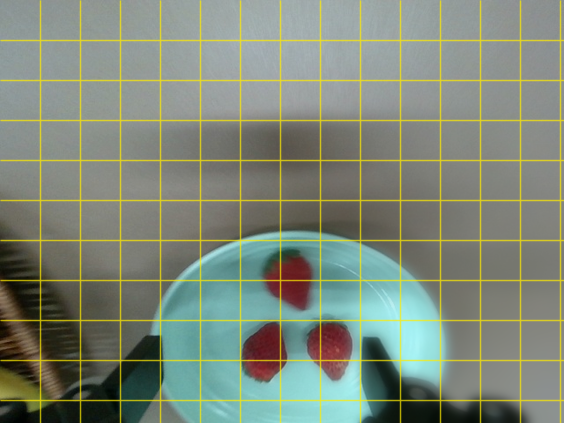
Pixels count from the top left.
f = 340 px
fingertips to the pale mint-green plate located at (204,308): 9 centimeters
